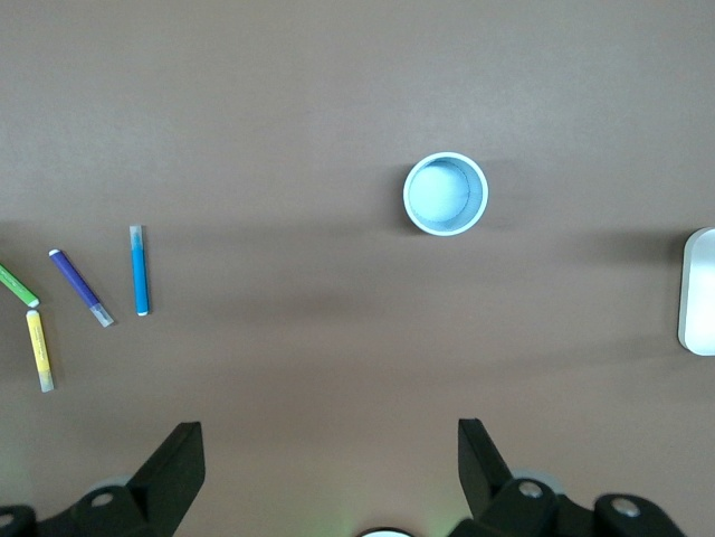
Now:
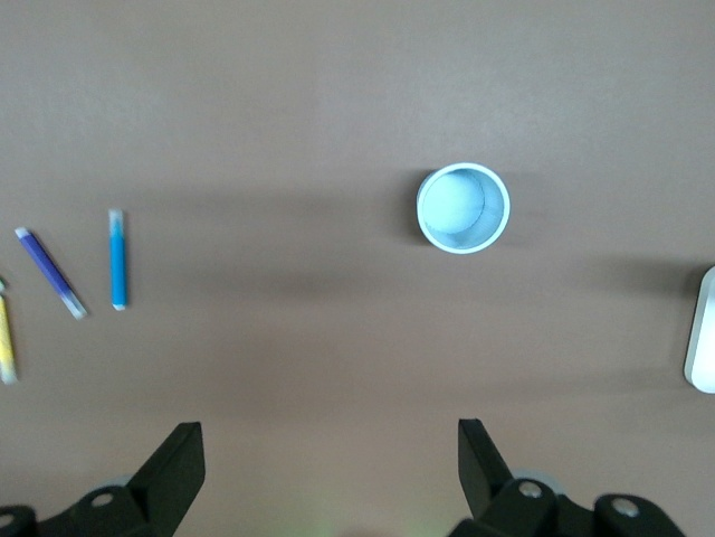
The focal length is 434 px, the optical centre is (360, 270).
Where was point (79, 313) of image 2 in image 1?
[107, 322]
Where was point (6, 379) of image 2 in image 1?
[44, 388]
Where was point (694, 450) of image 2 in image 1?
[697, 414]
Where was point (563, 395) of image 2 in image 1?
[563, 369]
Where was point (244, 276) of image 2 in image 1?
[254, 277]
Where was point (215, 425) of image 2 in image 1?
[236, 421]
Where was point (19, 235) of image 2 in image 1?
[51, 255]
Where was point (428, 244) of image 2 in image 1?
[418, 231]
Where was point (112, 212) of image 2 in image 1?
[132, 227]
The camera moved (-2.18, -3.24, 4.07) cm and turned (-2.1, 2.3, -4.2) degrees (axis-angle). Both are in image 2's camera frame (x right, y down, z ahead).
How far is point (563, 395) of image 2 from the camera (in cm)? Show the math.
In image 1: (563, 369)
Lens distortion: small
Corrected for the turn = (563, 369) rotated by (2.1, -2.3, 4.2) degrees = (534, 364)
Disparity in y = 364 − 395 = -31 px
Pixels from centre = 364 − 270 = 94 px
Depth = (focal length × move down − pixels from centre × move ahead) / disparity = (434 × (-3.24) − 94 × 4.07) / (-31) = (-1406.16 − 382.58) / (-31) = -1788.74 / (-31) = 57.7 cm
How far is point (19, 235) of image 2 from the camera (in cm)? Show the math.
In image 1: (51, 255)
Lens distortion: small
Corrected for the turn = (51, 255) rotated by (2.1, -2.3, 4.2) degrees = (26, 214)
Disparity in y = 214 − 235 = -21 px
Pixels from centre = 214 − 270 = -56 px
Depth = (focal length × move down − pixels from centre × move ahead) / disparity = (434 × (-3.24) − (-56) × 4.07) / (-21) = (-1406.16 − (-227.92)) / (-21) = -1178.24 / (-21) = 56.1 cm
